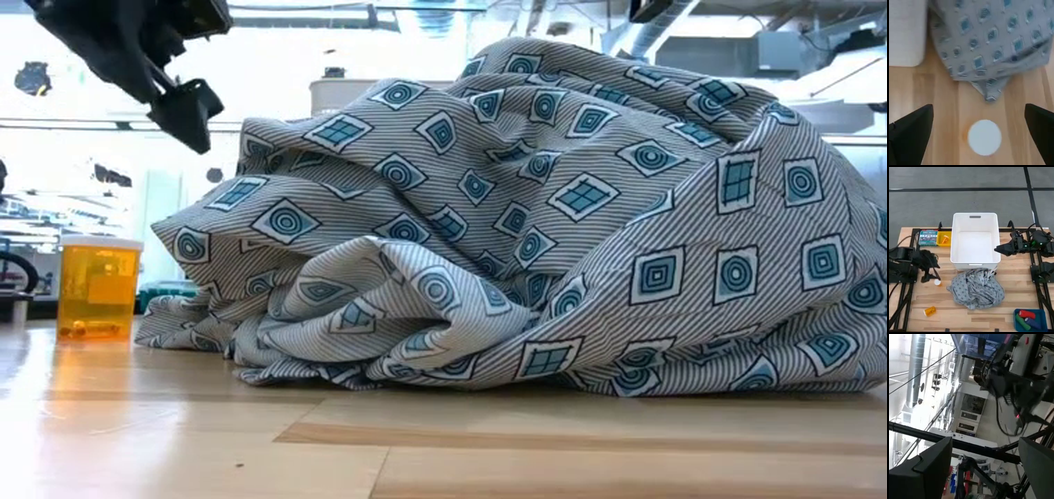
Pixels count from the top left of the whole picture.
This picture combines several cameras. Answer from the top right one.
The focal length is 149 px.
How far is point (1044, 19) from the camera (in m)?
0.225
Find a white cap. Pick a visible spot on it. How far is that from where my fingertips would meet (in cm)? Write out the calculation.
Where the fingertips would meet: at (981, 109), depth ≈ 11.0 cm
White cap: at (984, 136), depth ≈ 20.8 cm
Forward = object depth - fingertip depth = 20.8 - 11.0 = 9.8 cm
Right of the fingertips ≈ 1.3 cm
Down from the fingertips ≈ 5.5 cm
Straight-line distance = √(forward² + right² + down²) = √(9.8² + 1.3² + 5.5²) = 11.3 cm
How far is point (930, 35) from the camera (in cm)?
30.6
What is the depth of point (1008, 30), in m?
0.208
